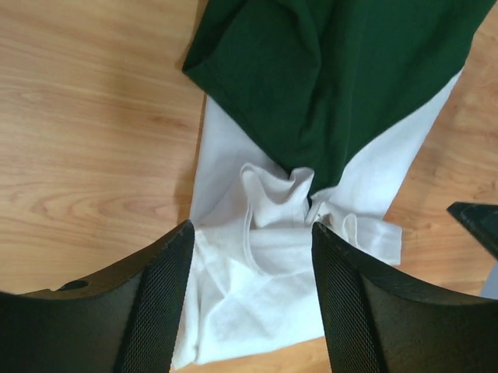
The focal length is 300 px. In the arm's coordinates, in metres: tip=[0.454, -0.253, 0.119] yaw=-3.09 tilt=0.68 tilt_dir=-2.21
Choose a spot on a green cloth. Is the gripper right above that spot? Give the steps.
Green cloth: at (315, 75)
Where the gripper would land: (194, 175)
Gap right in the image ≈ 0.086 m
Gap up in the image ≈ 0.072 m
Image right, in the arm's axes = (cos(yaw), sin(yaw)) = (cos(-3.09), sin(-3.09)) = (-0.999, -0.052)
Image up, in the arm's axes = (-sin(yaw), cos(yaw)) = (0.052, -0.999)
Move = gap right × image right + gap up × image up = 0.086 × (-0.999, -0.052) + 0.072 × (0.052, -0.999) = (-0.082, -0.076) m
Goal = tip + move = (0.454, -0.253) + (-0.082, -0.076) = (0.372, -0.329) m
Distance to move = √((-0.082)² + (-0.076)²) = 0.112 m
Lined up (within 0.02 m)? 0.112 ≥ 0.02, so no
